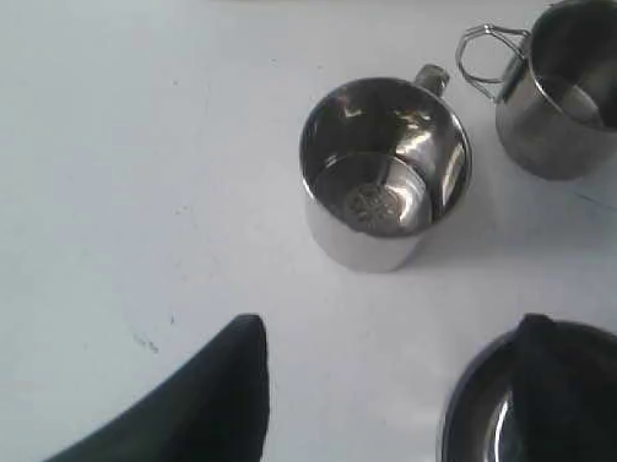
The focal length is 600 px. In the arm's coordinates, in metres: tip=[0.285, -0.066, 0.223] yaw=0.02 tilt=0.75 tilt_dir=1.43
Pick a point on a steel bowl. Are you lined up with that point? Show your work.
Steel bowl: pixel (475, 433)
Going straight down, the gripper lands at: (324, 408)
Offset right in the image ≈ 0.073 m
Offset up in the image ≈ -0.011 m
Image right, in the arm's axes = (cos(yaw), sin(yaw)) = (cos(0.02), sin(0.02)) = (1.000, 0.020)
Image up, in the arm's axes = (-sin(yaw), cos(yaw)) = (-0.020, 1.000)
Move = offset right × image right + offset up × image up = 0.073 × (1.000, 0.020) + (-0.011) × (-0.020, 1.000) = (0.073, -0.010) m
Target = tip + move = (0.285, -0.066) + (0.073, -0.010) = (0.358, -0.076) m
Distance to move = √(0.073² + (-0.010)²) = 0.074 m
Lined up (within 0.02 m)? 0.074 ≥ 0.02, so no
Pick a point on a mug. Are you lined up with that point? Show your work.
Mug: pixel (384, 169)
Going straight down, the gripper lands at: (324, 408)
Offset right in the image ≈ 0.028 m
Offset up in the image ≈ 0.129 m
Image right, in the arm's axes = (cos(yaw), sin(yaw)) = (cos(0.02), sin(0.02)) = (1.000, 0.020)
Image up, in the arm's axes = (-sin(yaw), cos(yaw)) = (-0.020, 1.000)
Move = offset right × image right + offset up × image up = 0.028 × (1.000, 0.020) + 0.129 × (-0.020, 1.000) = (0.025, 0.130) m
Target = tip + move = (0.285, -0.066) + (0.025, 0.130) = (0.310, 0.064) m
Distance to move = √(0.025² + 0.130²) = 0.132 m
Lined up (within 0.02 m)? 0.132 ≥ 0.02, so no
